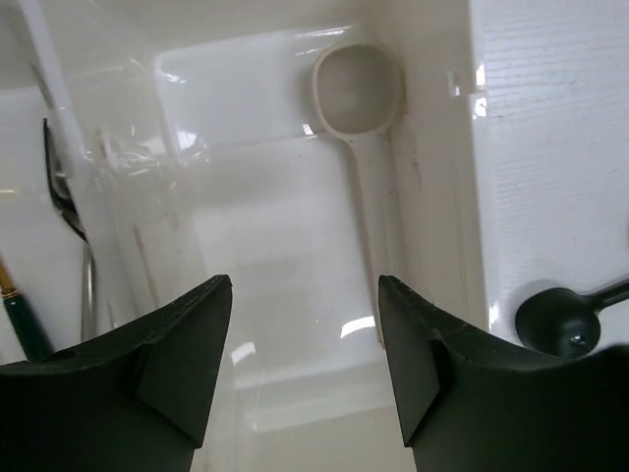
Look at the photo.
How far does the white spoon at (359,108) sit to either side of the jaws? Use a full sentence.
Relative to the jaws, the side-to-side position of the white spoon at (359,108) is 3.0 centimetres right.
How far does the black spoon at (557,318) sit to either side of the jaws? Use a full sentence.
Relative to the jaws, the side-to-side position of the black spoon at (557,318) is 15.5 centimetres right.
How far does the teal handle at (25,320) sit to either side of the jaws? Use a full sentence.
Relative to the jaws, the side-to-side position of the teal handle at (25,320) is 16.5 centimetres left.
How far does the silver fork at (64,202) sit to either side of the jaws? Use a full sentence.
Relative to the jaws, the side-to-side position of the silver fork at (64,202) is 13.5 centimetres left.
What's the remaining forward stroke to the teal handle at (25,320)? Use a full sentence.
The gripper's remaining advance to be level with the teal handle at (25,320) is 2.3 centimetres.
